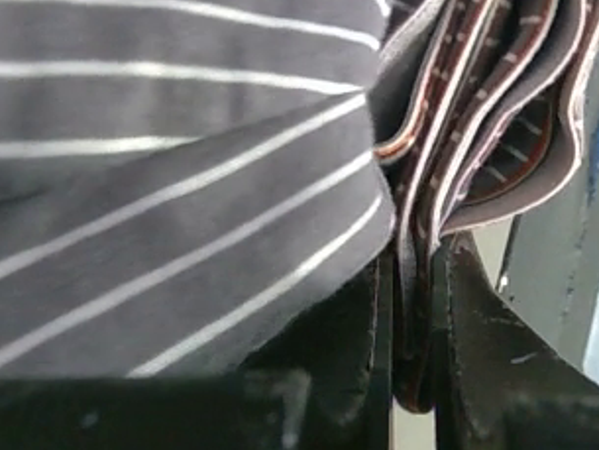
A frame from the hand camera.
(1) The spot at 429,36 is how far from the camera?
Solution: Around 12.5 cm.
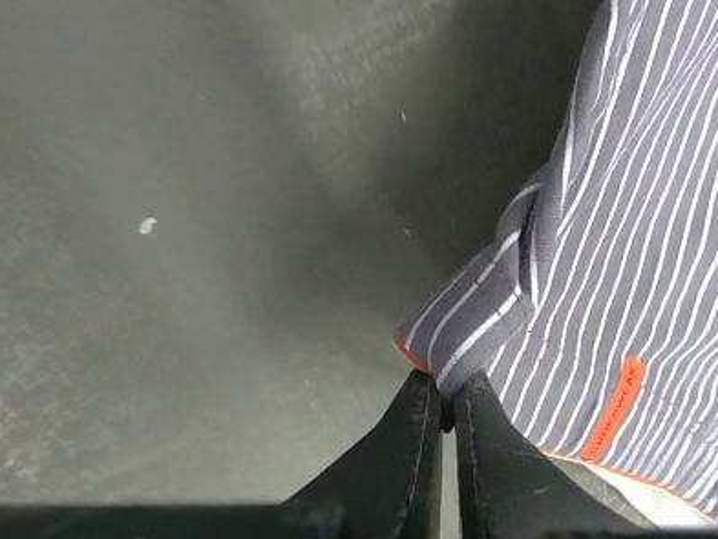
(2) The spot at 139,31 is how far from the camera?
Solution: Around 15.4 cm.
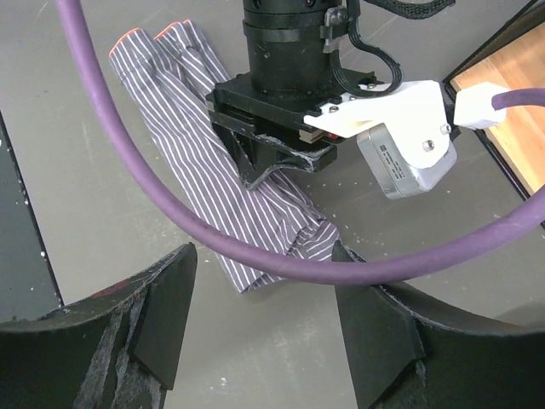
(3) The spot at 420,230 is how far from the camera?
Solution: Around 31.9 cm.
